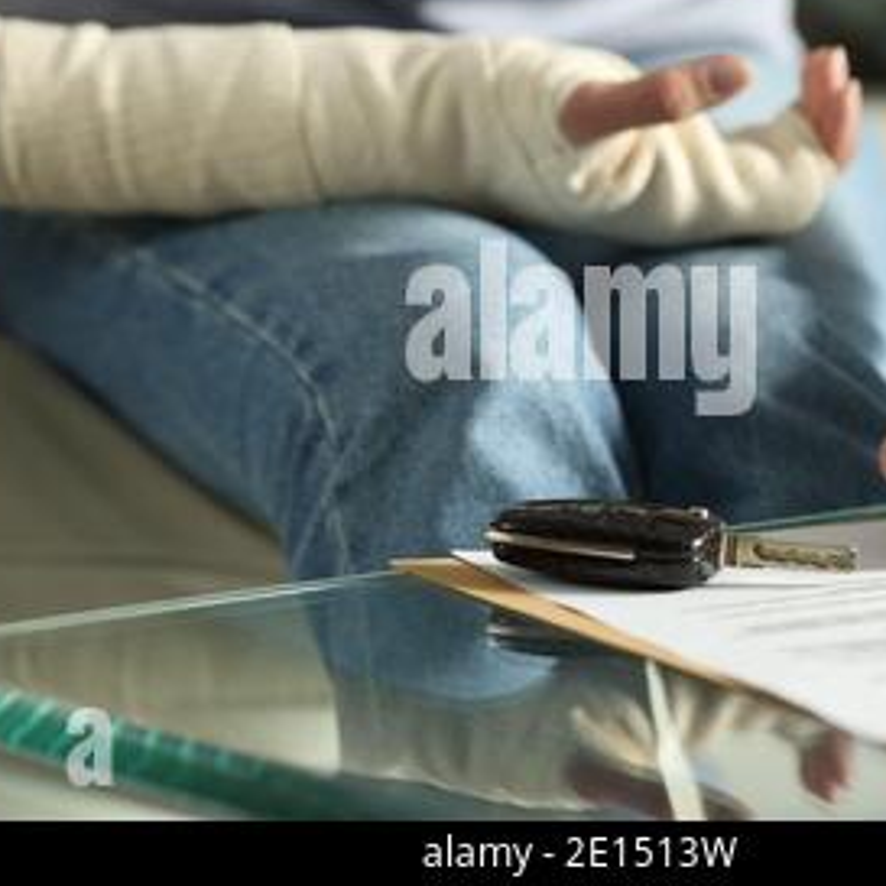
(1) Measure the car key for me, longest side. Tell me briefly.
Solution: About 0.11 m.
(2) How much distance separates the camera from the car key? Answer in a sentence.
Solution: It's roughly 1.20 m from the lens.
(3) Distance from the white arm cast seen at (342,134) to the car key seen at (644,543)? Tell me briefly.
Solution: roughly 0.31 m
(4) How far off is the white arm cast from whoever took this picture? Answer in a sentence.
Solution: The camera is 1.47 m from the white arm cast.
